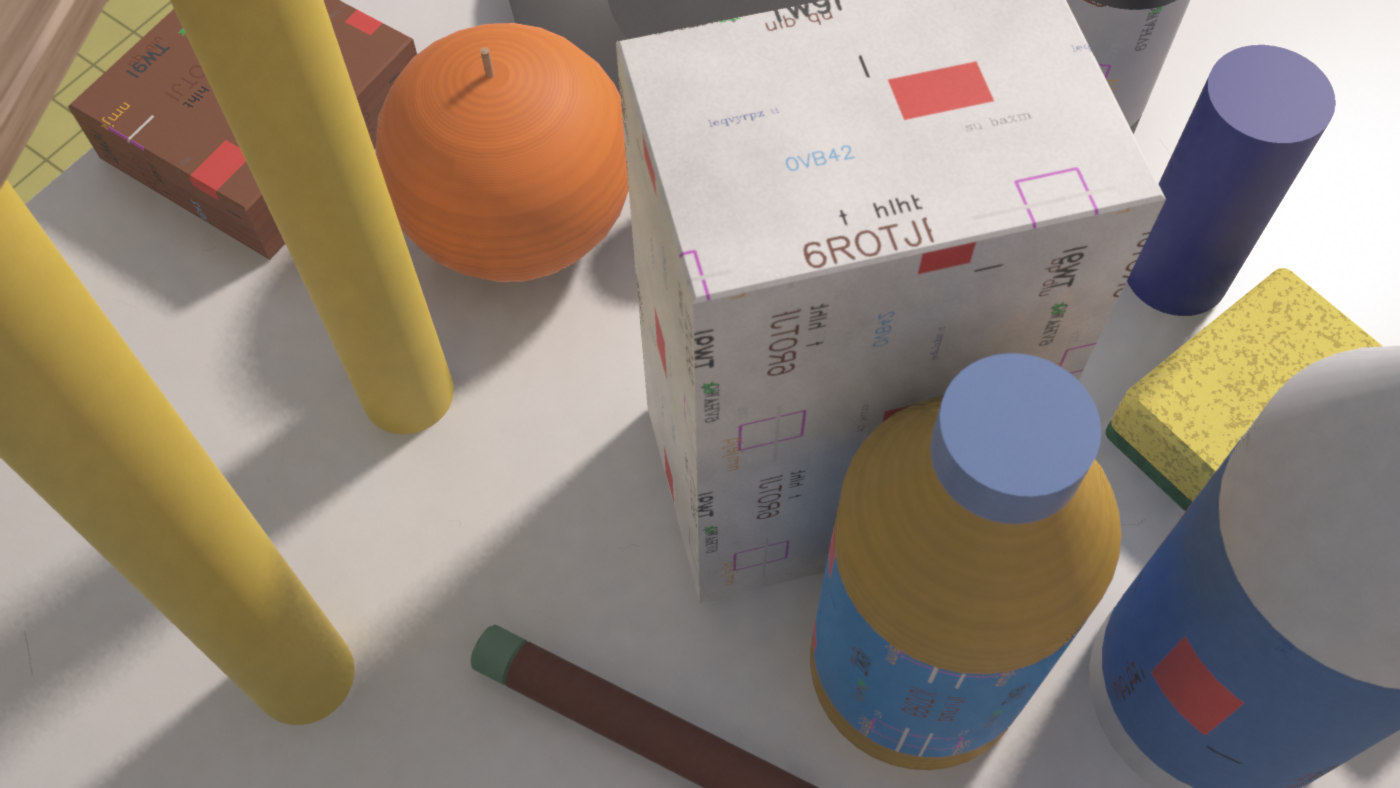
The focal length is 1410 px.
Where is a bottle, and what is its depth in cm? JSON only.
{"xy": [963, 562], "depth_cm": 27.9}
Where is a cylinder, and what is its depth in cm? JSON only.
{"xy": [1230, 174], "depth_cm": 38.5}
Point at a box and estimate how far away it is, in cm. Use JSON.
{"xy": [857, 241], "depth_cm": 26.4}
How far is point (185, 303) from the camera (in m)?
0.45
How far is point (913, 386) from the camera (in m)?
0.31
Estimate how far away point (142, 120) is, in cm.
45.1
